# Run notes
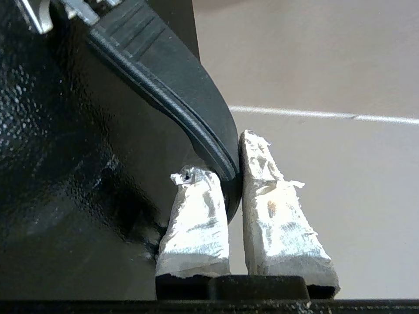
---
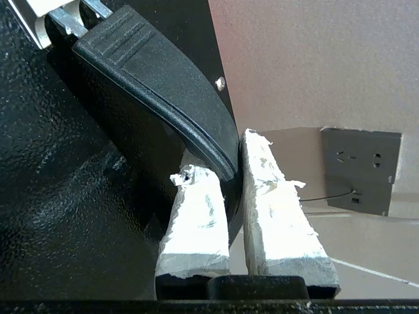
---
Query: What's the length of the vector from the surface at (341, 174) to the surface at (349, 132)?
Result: around 8.4 cm
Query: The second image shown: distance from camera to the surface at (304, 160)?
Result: around 43.3 cm
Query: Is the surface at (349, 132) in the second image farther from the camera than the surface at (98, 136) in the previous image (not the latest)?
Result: yes
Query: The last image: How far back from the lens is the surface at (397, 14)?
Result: around 25.1 cm
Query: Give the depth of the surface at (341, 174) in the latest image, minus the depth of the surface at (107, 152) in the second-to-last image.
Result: 31.1 cm
